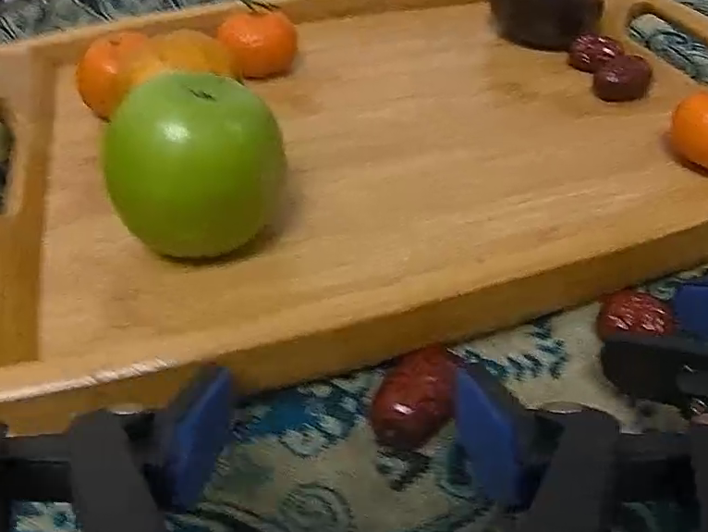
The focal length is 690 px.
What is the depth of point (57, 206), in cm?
25.8
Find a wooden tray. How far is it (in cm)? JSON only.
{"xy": [465, 191], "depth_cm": 26.1}
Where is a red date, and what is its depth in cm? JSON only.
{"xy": [413, 396], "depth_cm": 17.9}
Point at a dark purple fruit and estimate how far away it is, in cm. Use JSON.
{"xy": [542, 4], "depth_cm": 34.6}
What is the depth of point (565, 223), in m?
0.24
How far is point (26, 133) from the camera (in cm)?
28.6
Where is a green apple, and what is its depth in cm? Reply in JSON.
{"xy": [192, 145], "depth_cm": 20.2}
